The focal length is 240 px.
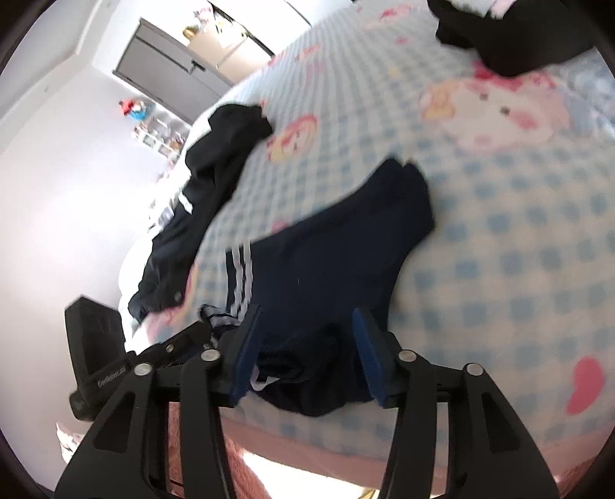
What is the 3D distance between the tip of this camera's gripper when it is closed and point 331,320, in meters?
0.047

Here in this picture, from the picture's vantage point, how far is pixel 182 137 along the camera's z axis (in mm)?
2333

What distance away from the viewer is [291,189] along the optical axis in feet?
0.955

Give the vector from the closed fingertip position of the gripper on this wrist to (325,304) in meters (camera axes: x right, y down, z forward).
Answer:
(0.014, 0.005, 0.052)

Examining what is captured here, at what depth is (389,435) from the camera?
0.114 metres

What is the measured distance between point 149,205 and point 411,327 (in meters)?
2.614

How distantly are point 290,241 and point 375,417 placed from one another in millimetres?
177

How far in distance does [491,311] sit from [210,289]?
315mm

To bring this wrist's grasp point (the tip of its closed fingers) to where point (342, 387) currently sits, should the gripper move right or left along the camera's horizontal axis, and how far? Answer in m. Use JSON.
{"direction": "right", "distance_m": 0.023}

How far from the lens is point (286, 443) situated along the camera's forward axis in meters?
0.159

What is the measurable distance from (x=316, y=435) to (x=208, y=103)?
3.143 m

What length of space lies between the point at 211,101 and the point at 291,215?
2.907 metres

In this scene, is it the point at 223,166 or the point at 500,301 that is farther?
the point at 223,166

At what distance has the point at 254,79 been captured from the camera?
873 millimetres

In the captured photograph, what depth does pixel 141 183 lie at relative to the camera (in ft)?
6.634

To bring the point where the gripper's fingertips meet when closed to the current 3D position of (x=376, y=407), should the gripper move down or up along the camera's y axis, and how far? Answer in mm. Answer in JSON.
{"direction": "down", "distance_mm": 69}

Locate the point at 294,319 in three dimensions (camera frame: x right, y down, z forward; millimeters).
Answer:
(-10, 58, 195)

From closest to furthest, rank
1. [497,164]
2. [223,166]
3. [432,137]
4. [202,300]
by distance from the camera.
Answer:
[497,164] < [432,137] < [202,300] < [223,166]

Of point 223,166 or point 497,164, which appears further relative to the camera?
point 223,166

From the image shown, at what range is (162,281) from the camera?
382mm

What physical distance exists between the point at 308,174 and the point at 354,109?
12.7 centimetres

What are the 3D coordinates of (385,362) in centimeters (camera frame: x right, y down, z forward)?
(2.8, 4.0, 7.4)

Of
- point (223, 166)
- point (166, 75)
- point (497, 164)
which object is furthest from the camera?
point (166, 75)

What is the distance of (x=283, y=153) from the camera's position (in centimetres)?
36.4

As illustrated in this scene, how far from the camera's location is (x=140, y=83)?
1.831 m

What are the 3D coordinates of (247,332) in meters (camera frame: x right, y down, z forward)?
(-0.024, 0.034, 0.092)

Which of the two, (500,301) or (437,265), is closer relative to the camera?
(500,301)
